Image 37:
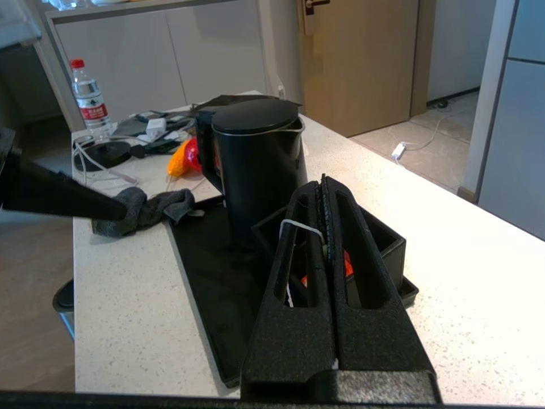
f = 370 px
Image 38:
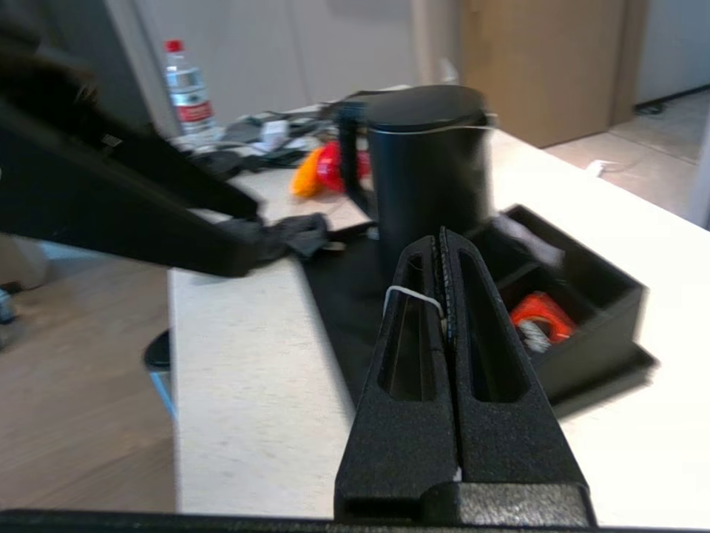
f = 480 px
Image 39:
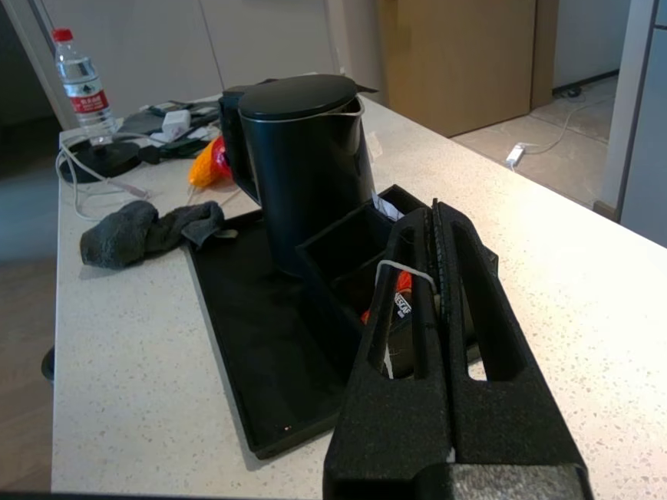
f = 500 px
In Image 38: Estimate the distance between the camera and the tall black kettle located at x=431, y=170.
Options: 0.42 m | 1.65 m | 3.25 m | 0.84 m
0.42 m
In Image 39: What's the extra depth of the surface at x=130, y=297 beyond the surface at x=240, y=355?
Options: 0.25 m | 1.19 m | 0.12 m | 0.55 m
0.12 m
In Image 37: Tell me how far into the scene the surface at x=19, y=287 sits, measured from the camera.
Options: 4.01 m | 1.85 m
1.85 m
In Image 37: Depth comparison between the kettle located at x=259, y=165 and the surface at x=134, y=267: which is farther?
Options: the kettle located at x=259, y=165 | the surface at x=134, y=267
the surface at x=134, y=267
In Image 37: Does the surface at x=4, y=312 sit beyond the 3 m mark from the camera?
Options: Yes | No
No
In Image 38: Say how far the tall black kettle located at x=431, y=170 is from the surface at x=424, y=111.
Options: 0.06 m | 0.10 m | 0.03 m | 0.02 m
0.06 m
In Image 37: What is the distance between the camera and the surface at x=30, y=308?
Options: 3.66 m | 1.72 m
1.72 m
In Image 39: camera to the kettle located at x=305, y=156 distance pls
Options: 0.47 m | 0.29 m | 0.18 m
0.47 m
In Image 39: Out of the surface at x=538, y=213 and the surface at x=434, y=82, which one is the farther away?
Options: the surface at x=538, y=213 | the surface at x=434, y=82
the surface at x=434, y=82
